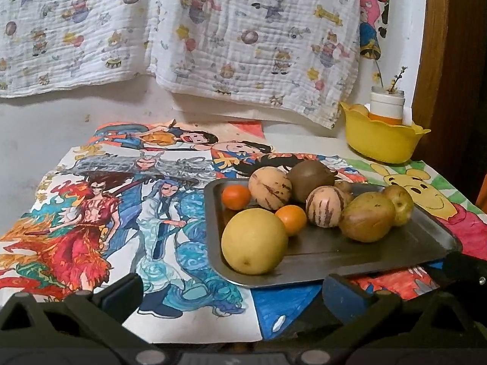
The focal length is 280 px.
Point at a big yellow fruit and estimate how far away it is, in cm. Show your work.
Pixel: (254, 238)
Endpoints: (221, 241), (287, 241)
Apparent size = 287 - 221 = 66 px
True size ≈ 5.3 cm
Distance from the camera = focal length · true size / apparent size = 280 · 5.3 / 66 = 22.5 cm
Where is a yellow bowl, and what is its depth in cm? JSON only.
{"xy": [379, 140], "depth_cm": 51.5}
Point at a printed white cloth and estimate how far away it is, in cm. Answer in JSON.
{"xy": [246, 24], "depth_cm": 49.3}
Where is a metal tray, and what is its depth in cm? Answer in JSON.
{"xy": [317, 253], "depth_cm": 27.2}
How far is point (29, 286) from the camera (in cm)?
17.5
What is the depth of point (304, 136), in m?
0.65
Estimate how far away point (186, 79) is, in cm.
49.6
